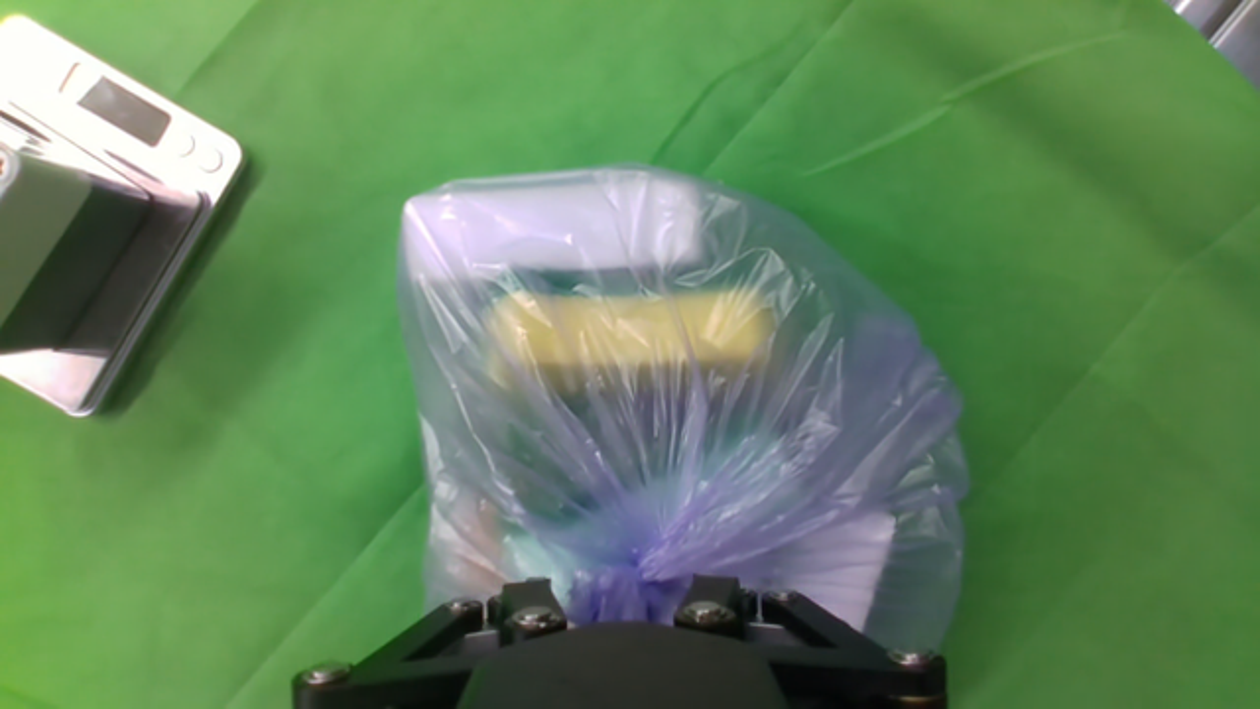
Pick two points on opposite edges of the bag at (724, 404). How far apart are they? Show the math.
Physical size ≈ 18.2 cm
Edge pixels: (416, 380), (954, 422)
Apparent size = √((954 - 416)² + (422 - 380)²) = 540 px
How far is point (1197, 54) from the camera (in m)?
0.38
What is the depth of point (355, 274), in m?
0.37
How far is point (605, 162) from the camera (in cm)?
37.3
